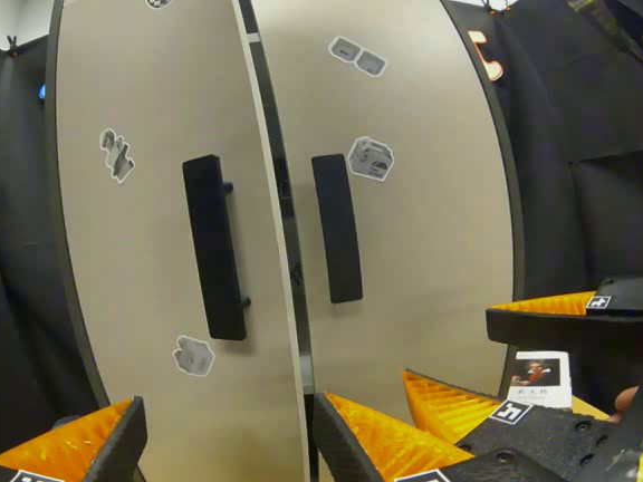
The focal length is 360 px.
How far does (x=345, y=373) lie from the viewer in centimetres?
38.9

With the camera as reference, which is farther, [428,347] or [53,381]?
[53,381]

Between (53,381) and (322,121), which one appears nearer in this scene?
(322,121)

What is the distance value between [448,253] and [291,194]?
0.190 metres

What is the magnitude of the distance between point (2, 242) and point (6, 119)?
49.9 centimetres

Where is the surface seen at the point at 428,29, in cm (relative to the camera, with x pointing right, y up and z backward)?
(15.5, 30.0, -36.9)

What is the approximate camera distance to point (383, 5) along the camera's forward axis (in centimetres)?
36.4

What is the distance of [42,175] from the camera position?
0.844 metres

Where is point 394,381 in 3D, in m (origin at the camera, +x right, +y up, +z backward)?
(0.096, -0.187, -0.395)

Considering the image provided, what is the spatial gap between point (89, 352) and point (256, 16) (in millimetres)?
510

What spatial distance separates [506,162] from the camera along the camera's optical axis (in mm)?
384

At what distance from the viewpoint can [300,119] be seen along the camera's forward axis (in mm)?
367

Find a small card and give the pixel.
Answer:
[540,378]

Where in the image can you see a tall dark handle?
[216, 247]

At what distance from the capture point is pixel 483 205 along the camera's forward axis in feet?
1.273

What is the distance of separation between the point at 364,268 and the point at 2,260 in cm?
104.5

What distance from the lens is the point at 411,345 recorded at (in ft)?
1.294

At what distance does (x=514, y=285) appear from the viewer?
0.395 m
